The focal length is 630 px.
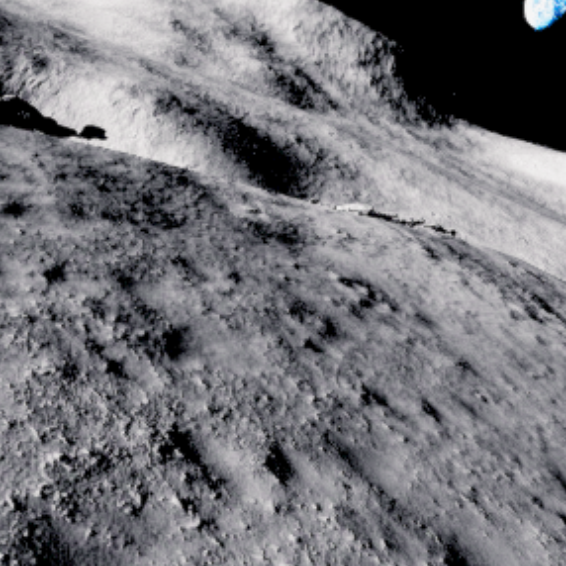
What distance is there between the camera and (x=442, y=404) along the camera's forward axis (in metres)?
10.3

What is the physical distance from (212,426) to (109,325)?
2.07m

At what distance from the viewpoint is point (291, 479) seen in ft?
20.2

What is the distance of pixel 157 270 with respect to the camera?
10.3 metres

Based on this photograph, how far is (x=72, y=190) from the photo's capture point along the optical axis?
12488 mm

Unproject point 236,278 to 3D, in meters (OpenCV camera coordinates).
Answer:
(-0.92, -0.06, 11.77)

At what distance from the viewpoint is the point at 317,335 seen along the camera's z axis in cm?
1074

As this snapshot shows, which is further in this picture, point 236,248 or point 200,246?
point 236,248

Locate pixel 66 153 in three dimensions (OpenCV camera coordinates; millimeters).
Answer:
(-5446, -3210, 15460)

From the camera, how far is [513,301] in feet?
74.9

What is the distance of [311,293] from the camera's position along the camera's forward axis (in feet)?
42.6

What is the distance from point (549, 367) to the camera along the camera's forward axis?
52.3 ft

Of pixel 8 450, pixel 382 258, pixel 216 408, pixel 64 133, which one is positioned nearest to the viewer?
pixel 8 450

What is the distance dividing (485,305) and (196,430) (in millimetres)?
15277

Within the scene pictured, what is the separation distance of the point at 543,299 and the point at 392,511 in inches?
848

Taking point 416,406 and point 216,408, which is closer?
point 216,408

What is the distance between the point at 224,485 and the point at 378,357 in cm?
595

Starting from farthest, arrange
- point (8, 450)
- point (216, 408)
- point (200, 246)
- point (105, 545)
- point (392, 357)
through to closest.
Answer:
point (200, 246) → point (392, 357) → point (216, 408) → point (8, 450) → point (105, 545)

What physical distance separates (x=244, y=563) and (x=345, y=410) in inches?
152

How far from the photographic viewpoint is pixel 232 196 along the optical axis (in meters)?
19.6

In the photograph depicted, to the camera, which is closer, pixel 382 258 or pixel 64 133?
pixel 382 258

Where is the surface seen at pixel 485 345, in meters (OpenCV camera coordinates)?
(4.41, 1.49, 15.26)

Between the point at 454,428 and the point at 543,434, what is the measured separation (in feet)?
7.79
